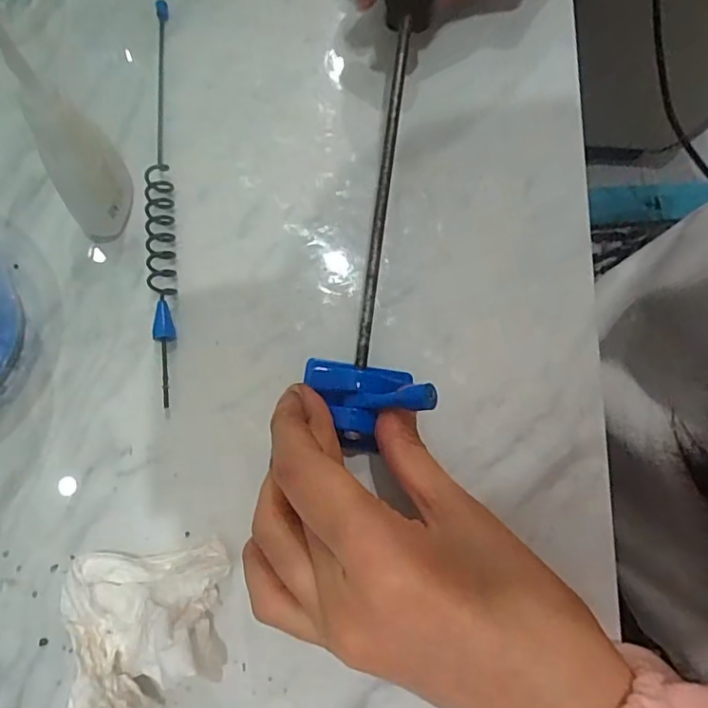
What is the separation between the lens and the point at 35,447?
19.8 cm

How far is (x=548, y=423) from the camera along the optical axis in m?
0.22

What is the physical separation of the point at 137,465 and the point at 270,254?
0.345 feet

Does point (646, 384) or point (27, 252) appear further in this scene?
point (646, 384)

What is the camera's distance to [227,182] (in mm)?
238

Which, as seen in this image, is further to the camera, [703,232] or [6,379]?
[703,232]

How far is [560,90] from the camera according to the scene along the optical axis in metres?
0.26

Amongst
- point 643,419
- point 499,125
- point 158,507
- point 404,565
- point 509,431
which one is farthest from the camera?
point 643,419

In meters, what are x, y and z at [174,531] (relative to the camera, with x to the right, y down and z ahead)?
(-0.070, 0.070, 0.196)

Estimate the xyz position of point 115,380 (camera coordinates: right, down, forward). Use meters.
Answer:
(-0.099, 0.011, 0.209)

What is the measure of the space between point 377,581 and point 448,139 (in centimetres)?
20.1

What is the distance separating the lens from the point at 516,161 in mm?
256

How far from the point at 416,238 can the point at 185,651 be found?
0.18 metres

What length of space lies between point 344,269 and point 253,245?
41 mm

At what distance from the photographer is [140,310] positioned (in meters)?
0.22

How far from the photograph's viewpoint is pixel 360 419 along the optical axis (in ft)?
0.66

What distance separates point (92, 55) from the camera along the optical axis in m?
0.25

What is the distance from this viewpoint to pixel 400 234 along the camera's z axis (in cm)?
23.9

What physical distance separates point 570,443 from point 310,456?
12.0cm

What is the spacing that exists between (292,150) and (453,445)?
15.0 centimetres

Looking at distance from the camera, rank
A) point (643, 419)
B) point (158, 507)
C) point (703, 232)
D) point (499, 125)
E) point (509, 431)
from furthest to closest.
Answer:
1. point (703, 232)
2. point (643, 419)
3. point (499, 125)
4. point (509, 431)
5. point (158, 507)

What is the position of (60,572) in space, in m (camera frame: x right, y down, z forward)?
(-0.113, 0.084, 0.187)

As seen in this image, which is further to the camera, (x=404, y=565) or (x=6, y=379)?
(x=6, y=379)
